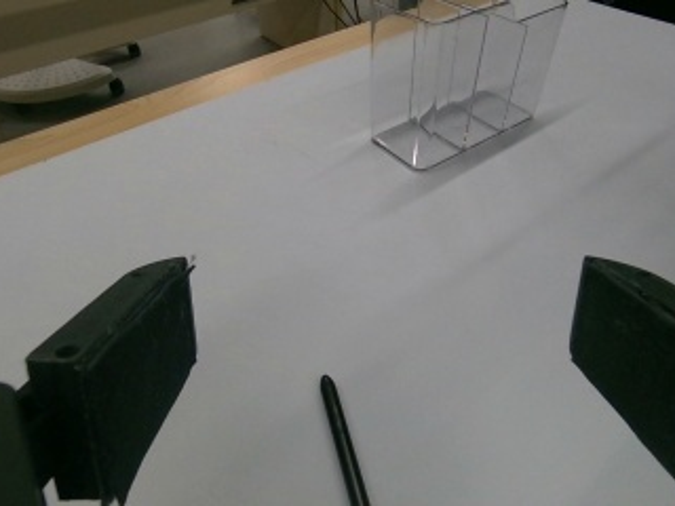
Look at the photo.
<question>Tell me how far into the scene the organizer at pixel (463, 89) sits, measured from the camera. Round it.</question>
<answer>29 centimeters</answer>
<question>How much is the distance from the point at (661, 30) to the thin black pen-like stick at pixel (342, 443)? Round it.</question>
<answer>53 centimeters</answer>
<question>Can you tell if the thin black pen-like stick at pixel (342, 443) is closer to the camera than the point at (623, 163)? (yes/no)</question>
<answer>yes</answer>
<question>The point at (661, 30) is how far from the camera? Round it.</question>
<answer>47 centimeters</answer>
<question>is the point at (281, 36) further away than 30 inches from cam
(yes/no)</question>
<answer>yes</answer>
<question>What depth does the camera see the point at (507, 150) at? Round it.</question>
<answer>34 centimeters</answer>
